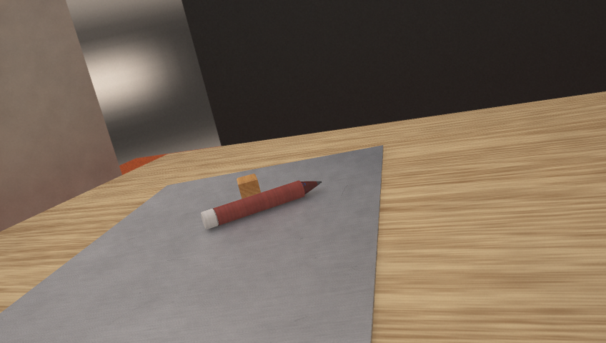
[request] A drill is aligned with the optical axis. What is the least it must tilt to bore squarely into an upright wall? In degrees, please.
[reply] 14
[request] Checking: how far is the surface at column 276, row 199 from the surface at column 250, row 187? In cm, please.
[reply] 4.7
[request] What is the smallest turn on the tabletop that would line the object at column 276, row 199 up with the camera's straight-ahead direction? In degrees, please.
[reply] 72
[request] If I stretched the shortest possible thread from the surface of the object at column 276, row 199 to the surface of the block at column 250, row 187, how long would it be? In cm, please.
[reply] 2.8
